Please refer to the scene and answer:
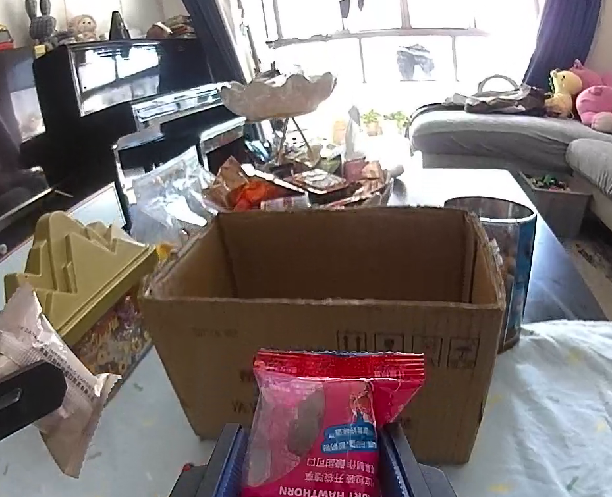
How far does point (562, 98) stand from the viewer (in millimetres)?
1935

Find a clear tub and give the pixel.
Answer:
(510,260)

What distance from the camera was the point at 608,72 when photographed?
1.968 meters

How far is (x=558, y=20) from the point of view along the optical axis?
194.5 cm

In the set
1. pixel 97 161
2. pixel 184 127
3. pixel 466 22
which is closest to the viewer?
pixel 97 161

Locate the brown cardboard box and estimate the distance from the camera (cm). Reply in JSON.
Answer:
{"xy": [339, 319], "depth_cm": 22.0}

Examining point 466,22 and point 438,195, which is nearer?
point 438,195

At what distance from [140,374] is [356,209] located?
289 millimetres

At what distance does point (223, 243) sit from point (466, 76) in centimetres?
410.4

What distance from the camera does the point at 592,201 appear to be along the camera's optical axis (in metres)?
1.348

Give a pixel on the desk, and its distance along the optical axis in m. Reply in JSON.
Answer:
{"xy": [601, 436], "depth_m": 0.250}

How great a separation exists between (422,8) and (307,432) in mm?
4353

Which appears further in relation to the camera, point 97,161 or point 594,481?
point 97,161

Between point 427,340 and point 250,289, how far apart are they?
23.0 centimetres

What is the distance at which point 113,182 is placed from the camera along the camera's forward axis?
165.7 cm

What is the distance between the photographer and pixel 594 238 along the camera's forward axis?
1.436m

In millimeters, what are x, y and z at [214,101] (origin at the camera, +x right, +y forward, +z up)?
(-546, 2323, 913)

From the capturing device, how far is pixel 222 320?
0.794 feet

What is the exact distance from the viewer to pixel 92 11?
1.892 metres

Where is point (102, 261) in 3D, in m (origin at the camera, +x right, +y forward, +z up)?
(-0.221, 0.405, -0.006)
